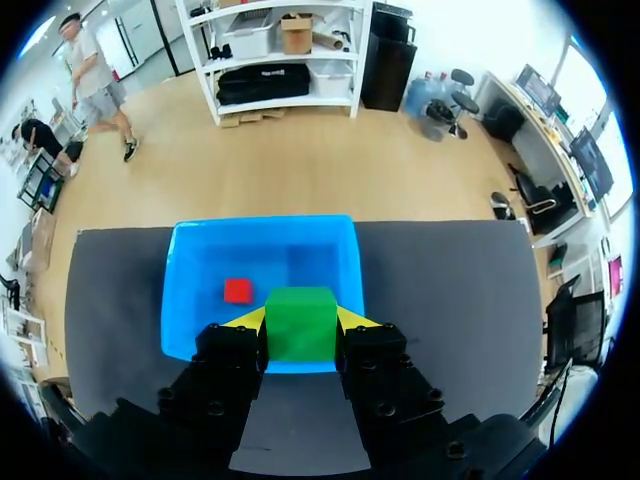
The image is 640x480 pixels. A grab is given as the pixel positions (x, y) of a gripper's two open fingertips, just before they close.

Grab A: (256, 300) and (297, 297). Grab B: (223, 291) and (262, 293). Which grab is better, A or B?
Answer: B

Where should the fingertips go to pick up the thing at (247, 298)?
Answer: [[227, 266], [258, 319]]

